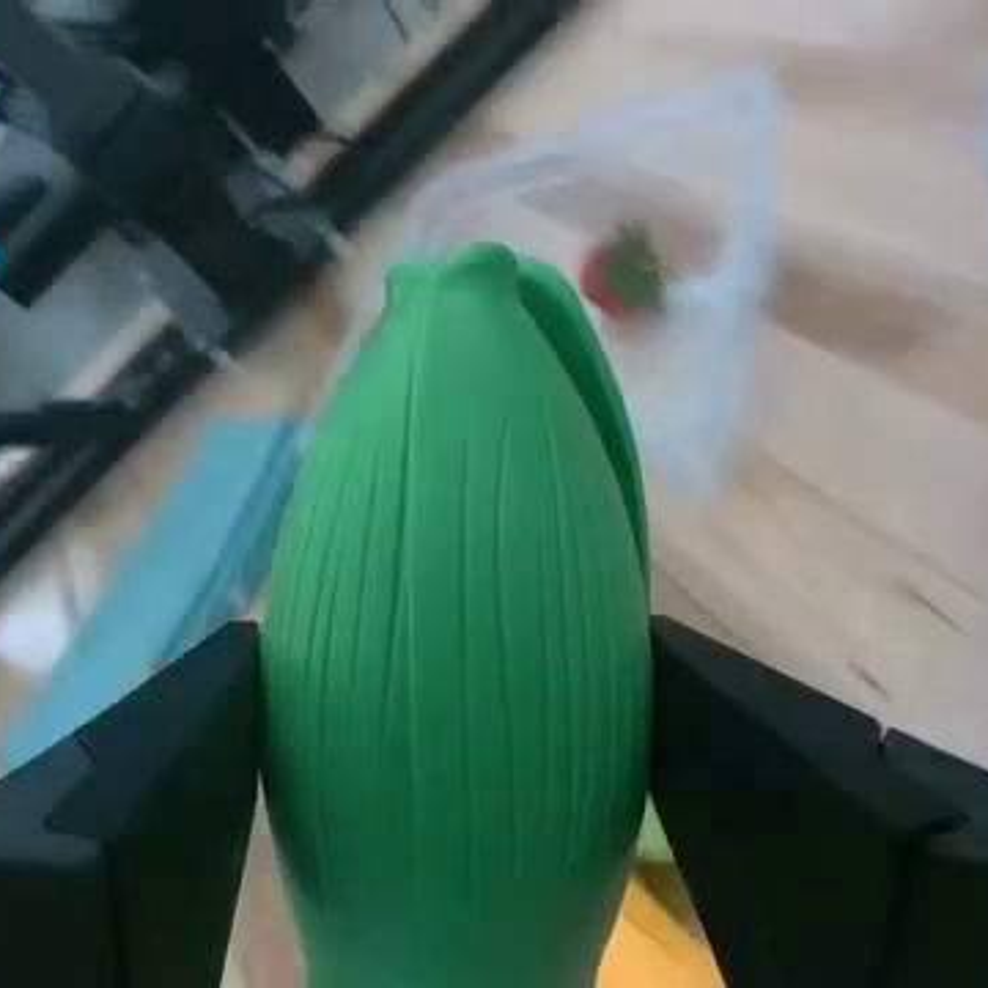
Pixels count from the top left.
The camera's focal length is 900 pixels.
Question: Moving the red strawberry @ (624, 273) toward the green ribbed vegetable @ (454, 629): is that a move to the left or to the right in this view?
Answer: Left.

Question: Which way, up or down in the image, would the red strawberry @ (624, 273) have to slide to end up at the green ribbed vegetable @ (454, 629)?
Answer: Down.

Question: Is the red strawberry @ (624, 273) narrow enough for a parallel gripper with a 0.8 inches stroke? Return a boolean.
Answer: False

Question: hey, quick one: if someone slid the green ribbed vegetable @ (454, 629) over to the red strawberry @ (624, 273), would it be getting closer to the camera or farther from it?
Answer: Farther.

